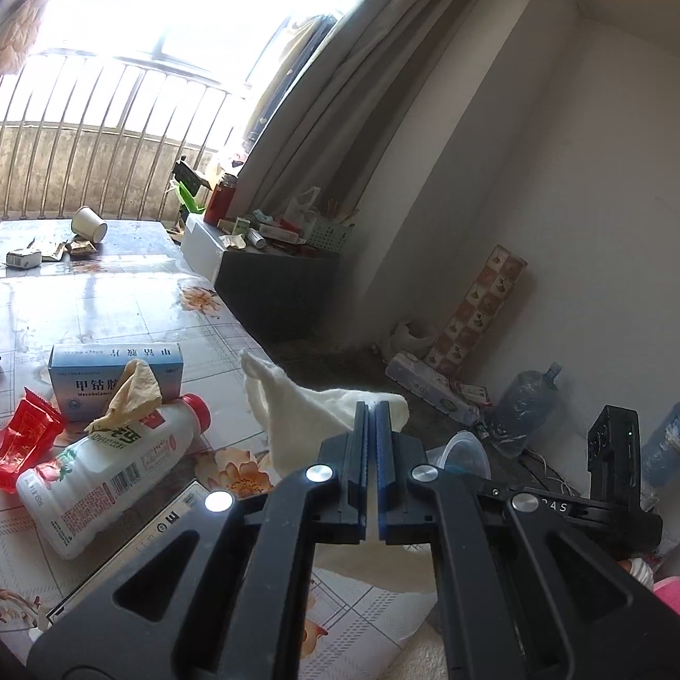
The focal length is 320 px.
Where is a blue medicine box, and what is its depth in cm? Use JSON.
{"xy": [115, 376], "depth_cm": 20.5}
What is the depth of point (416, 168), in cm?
121.1
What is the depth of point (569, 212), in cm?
135.7
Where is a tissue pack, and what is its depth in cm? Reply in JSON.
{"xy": [428, 387], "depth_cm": 147.3}
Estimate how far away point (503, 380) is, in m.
1.622
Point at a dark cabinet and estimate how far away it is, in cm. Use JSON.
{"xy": [278, 282], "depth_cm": 111.9}
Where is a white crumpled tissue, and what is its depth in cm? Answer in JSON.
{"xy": [309, 407], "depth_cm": 12.6}
